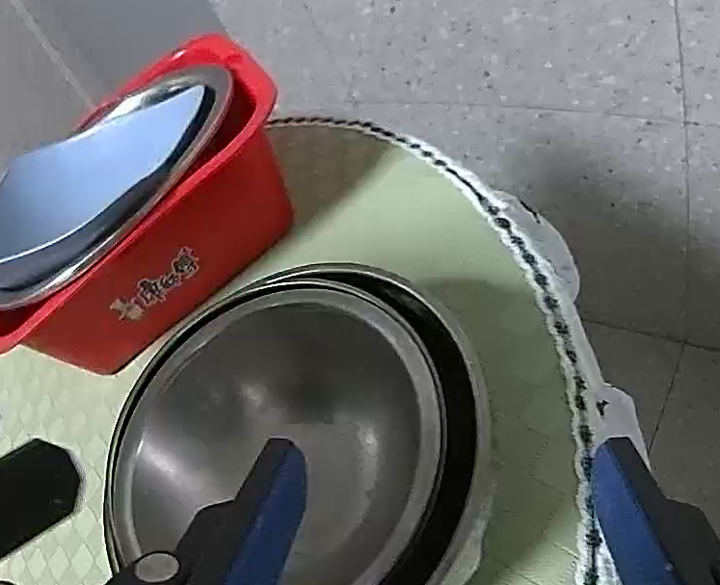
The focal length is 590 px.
Out of the point at (648, 122) and the point at (14, 65), the one further from the camera is the point at (14, 65).
The point at (515, 80) is at a depth of 32.5 inches.
In the comparison between the point at (549, 111) and the point at (462, 285), the closer to the camera is the point at (462, 285).
Comparing the point at (658, 306) and the point at (487, 222), the more distant object is the point at (658, 306).
In the real scene, the point at (14, 65) and the point at (462, 285) are separated by 78.4 inches, point to point.
